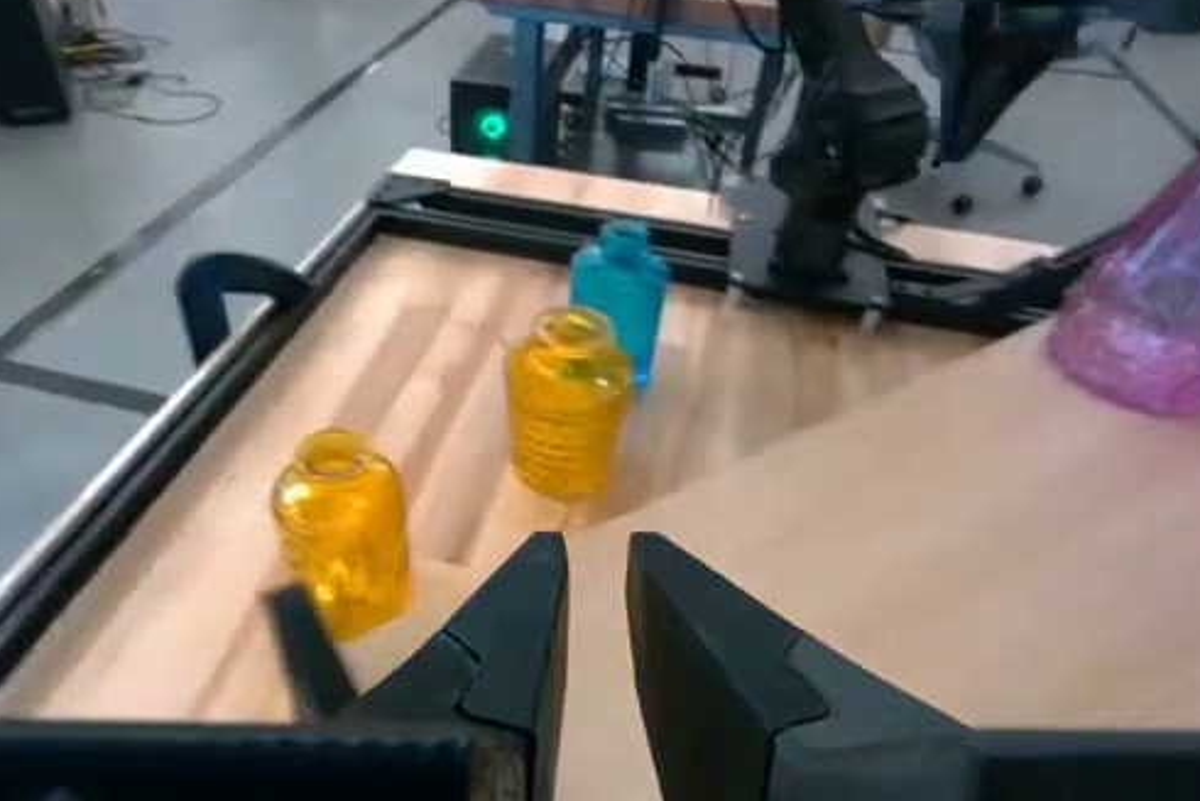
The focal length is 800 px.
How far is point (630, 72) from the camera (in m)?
2.93
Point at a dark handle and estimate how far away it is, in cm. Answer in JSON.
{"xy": [221, 275], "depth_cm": 57.3}
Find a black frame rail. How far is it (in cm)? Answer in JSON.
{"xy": [427, 211], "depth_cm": 69.9}
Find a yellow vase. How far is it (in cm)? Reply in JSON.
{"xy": [336, 488], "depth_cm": 35.0}
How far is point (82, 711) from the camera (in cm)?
35.6
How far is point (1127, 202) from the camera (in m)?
2.74
